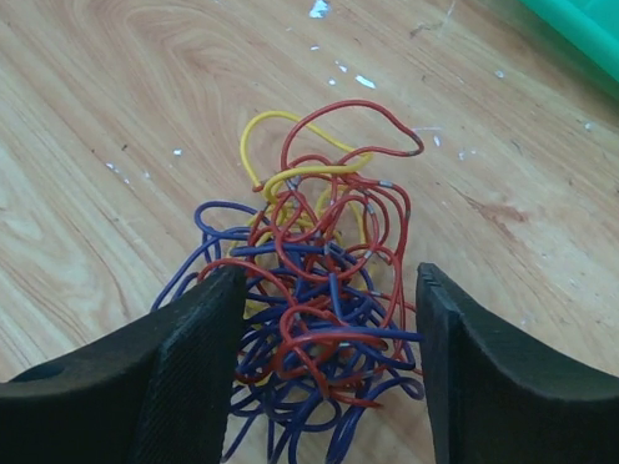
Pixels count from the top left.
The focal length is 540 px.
measured depth of the surface at (404,56): 21 centimetres.
distance camera to the surface at (333,222): 17 centimetres.
the surface at (521,116) z distance from camera: 20 centimetres.
the surface at (226,39) depth (from camera): 23 centimetres.
the surface at (120,186) distance from viewpoint: 21 centimetres.
range to the surface at (49,154): 22 centimetres.
camera range to the surface at (503,59): 21 centimetres.
the surface at (521,116) to the surface at (49,154) straight line: 18 centimetres.
